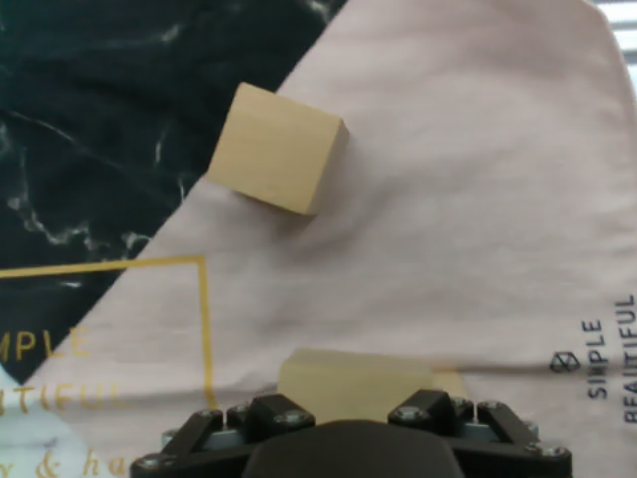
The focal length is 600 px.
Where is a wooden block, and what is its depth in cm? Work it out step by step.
Position in the image: (283, 138)
Edge pixels: (223, 131), (330, 169)
Apparent span = √((330 − 223)² + (169 − 131)²) = 114 px
Real span ≈ 6.0 cm
Depth = focal length × real span / apparent span = 600 × 6.0 / 114 = 31.6 cm
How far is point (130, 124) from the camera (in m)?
0.37
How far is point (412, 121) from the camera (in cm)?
35.7
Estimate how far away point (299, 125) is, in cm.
31.9
